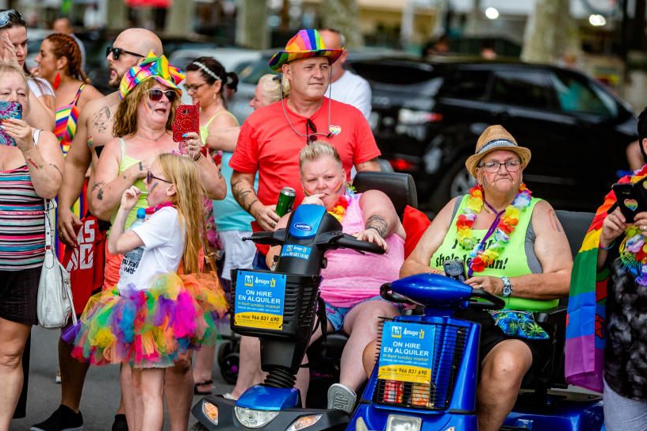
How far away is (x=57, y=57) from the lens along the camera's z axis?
15.7m

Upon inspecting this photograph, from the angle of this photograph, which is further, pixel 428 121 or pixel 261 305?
pixel 428 121

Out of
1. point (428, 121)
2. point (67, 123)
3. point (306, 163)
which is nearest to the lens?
point (306, 163)

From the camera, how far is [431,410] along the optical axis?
397 inches

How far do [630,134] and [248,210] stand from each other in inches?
649

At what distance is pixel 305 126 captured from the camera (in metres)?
13.9

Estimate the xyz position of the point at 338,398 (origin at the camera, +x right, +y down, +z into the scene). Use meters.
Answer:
(0.07, 0.82, 11.27)

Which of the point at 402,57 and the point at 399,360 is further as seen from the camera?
the point at 402,57

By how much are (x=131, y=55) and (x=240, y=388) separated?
241 cm

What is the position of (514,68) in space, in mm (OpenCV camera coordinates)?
(2277, -1756, 30173)

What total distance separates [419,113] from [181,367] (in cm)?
1636

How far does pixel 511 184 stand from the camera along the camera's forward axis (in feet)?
38.9

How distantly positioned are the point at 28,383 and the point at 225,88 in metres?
3.49

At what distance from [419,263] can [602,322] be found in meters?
1.49

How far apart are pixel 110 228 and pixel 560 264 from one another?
2495 mm

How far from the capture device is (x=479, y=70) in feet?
97.3

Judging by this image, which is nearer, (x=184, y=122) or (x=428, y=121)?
(x=184, y=122)

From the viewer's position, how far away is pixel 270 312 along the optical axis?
10944 mm

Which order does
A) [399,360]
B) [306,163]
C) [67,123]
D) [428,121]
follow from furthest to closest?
1. [428,121]
2. [67,123]
3. [306,163]
4. [399,360]

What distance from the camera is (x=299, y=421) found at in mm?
10809

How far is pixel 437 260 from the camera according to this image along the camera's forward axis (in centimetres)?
1188

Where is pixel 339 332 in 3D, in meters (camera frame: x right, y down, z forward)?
(0.08, 0.56, 12.13)

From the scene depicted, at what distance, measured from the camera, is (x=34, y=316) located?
1238 cm
